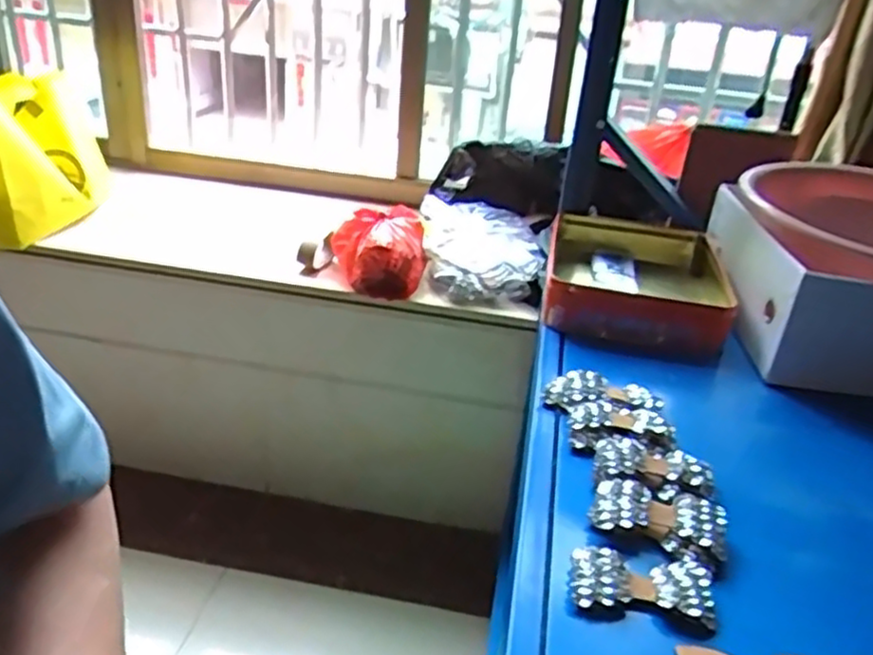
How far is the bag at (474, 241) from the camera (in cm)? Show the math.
Opposite edges: (424, 249), (541, 249)
Actual size ≈ 21.4 cm
Size in pixels = 541 - 424 = 117 px
Focal length ≈ 720 px
Depth = focal length * actual size / size in pixels = 720 * 21.4 / 117 = 131.7 cm
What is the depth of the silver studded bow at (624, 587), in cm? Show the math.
Opposite edges: (568, 573), (713, 597)
Actual size ≈ 9.3 cm
Size in pixels = sqrt((713 - 568)^2 + (597 - 573)^2) = 147 px
Depth = focal length * actual size / size in pixels = 720 * 9.3 / 147 = 45.6 cm
